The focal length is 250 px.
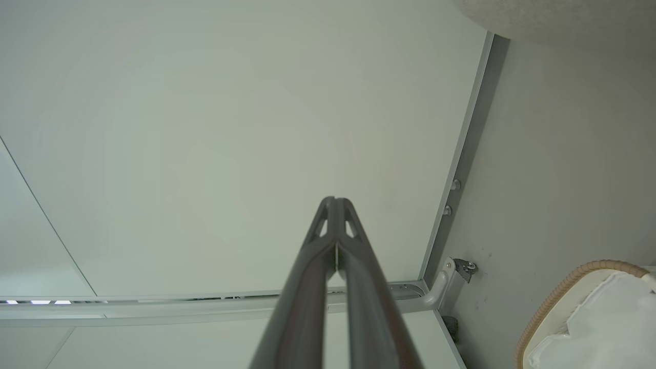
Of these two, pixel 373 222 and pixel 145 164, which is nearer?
pixel 145 164

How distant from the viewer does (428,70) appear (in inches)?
22.94

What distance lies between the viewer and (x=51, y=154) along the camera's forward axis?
0.57 m

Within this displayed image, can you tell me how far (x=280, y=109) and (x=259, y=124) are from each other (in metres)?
0.06

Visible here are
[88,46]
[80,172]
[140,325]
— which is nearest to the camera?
[88,46]

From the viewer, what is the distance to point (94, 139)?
0.57 m

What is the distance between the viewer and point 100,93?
1.734ft

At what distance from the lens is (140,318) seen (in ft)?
2.52

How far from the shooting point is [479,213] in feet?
2.32

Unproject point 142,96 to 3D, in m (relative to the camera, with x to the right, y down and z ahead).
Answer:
(-0.411, -0.194, 0.543)

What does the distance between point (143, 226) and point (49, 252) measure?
31.3 cm

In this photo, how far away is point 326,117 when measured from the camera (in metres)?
0.62

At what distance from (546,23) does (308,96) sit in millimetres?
454

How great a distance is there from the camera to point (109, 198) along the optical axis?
25.44 inches

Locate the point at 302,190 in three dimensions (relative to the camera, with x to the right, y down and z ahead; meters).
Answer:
(-0.071, 0.019, 0.706)

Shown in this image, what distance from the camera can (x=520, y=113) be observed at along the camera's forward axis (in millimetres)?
561

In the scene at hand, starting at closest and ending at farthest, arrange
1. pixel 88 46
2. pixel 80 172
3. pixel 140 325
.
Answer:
pixel 88 46 < pixel 80 172 < pixel 140 325

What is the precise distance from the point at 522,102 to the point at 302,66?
0.50 meters

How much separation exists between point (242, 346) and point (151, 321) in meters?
0.31

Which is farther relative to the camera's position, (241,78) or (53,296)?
(53,296)

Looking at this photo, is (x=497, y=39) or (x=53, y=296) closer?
(x=497, y=39)

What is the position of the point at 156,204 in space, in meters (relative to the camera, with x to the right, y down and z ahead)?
(-0.464, 0.057, 0.671)

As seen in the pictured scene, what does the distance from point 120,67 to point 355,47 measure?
50.3 cm
